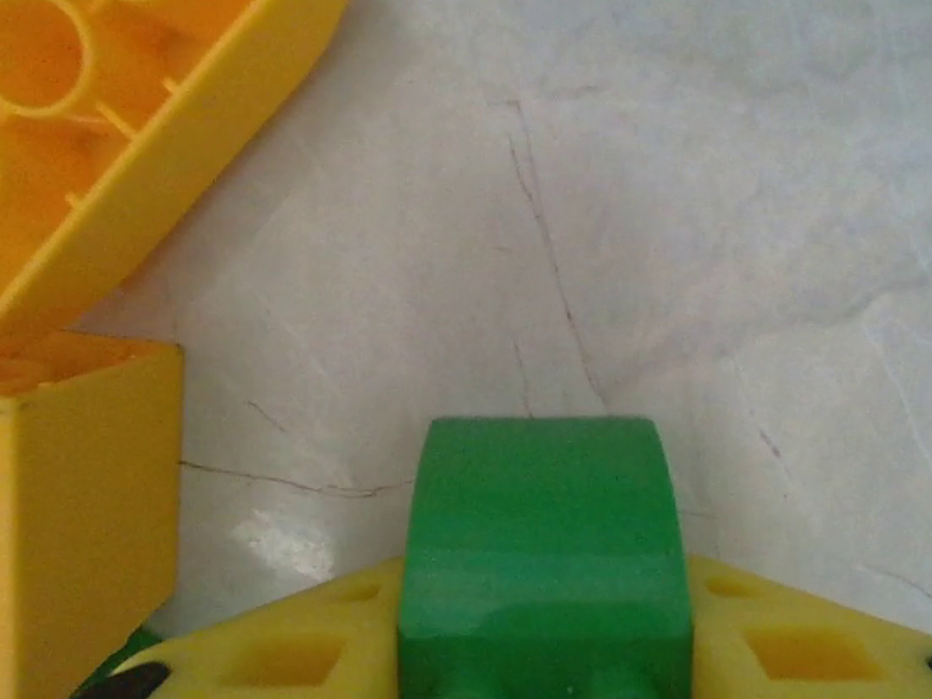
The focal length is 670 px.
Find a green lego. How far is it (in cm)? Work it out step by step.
Position in the image: (546, 610)
Endpoints: (404, 581), (686, 581)
Size in pixels = 686 − 404 = 282 px
True size ≈ 3.0 cm
Depth = focal length × true size / size in pixels = 670 × 3.0 / 282 = 7.1 cm
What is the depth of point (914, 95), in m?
0.088
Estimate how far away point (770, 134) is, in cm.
8.9
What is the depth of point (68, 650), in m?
0.075
